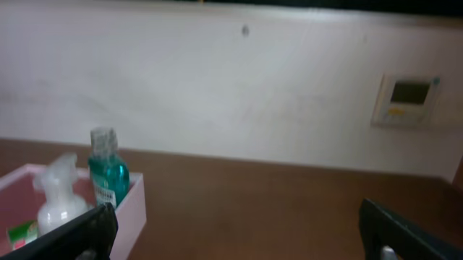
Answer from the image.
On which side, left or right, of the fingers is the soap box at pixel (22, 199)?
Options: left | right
left
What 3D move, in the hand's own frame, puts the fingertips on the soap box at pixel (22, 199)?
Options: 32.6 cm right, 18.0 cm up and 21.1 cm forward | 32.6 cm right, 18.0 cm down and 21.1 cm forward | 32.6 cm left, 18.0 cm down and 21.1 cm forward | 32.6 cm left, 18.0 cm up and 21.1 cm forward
32.6 cm left, 18.0 cm down and 21.1 cm forward
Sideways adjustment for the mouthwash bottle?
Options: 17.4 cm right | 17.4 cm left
17.4 cm left
